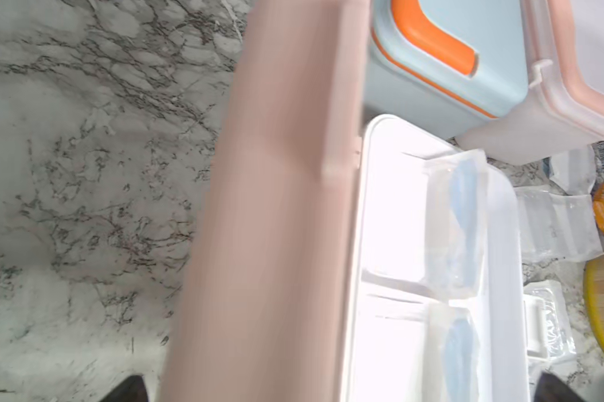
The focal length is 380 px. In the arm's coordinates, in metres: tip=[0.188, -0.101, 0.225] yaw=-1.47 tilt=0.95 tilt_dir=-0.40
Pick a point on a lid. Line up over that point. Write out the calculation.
Lid: at (574, 58)
Where the gripper would land: (159, 343)
Offset right in the image ≈ 0.328 m
Offset up in the image ≈ 0.246 m
Image right, in the arm's axes = (cos(yaw), sin(yaw)) = (cos(-1.47), sin(-1.47)) = (0.101, -0.995)
Image up, in the arm's axes = (-sin(yaw), cos(yaw)) = (0.995, 0.101)
Move = offset right × image right + offset up × image up = 0.328 × (0.101, -0.995) + 0.246 × (0.995, 0.101) = (0.278, -0.302) m
Target = tip + move = (0.188, -0.101) + (0.278, -0.302) = (0.466, -0.403) m
Length of the move = √(0.278² + (-0.302)²) = 0.410 m
Lined up before moving (within 0.02 m)? 0.410 ≥ 0.02, so no
